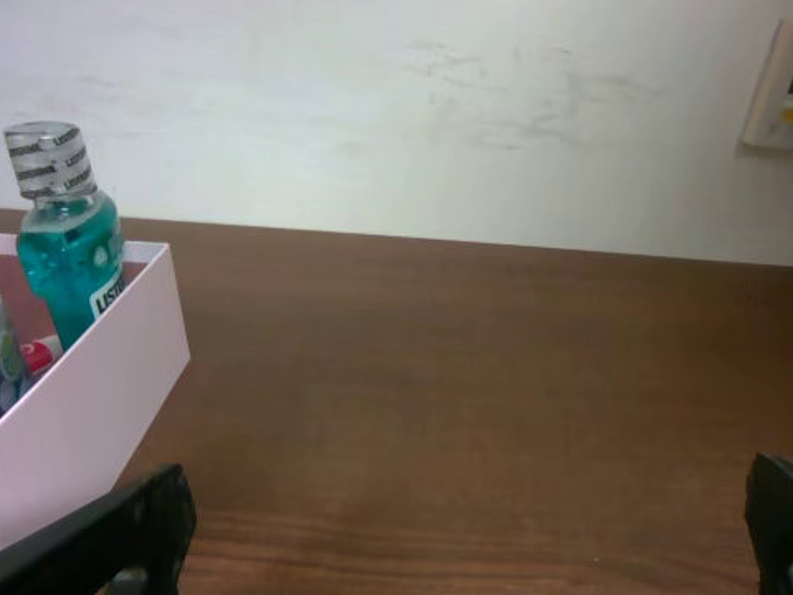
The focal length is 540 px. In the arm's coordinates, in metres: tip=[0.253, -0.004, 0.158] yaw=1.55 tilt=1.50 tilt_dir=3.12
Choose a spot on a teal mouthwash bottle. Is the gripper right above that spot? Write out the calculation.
Teal mouthwash bottle: at (70, 240)
Going straight down, the gripper lands: below the picture
Error right in the picture ≈ -0.189 m
Error up in the picture ≈ 0.178 m
Picture right, in the arm's axes = (cos(yaw), sin(yaw)) = (cos(1.55), sin(1.55)) = (0.021, 1.000)
Picture up, in the arm's axes = (-sin(yaw), cos(yaw)) = (-1.000, 0.021)
Move = error right × picture right + error up × picture up = -0.189 × (0.021, 1.000) + 0.178 × (-1.000, 0.021) = (-0.182, -0.185) m
Target = tip + move = (0.253, -0.004) + (-0.182, -0.185) = (0.071, -0.189) m
Length of the move = √((-0.182)² + (-0.185)²) = 0.260 m
Lined up (within 0.02 m)? 0.260 ≥ 0.02, so no
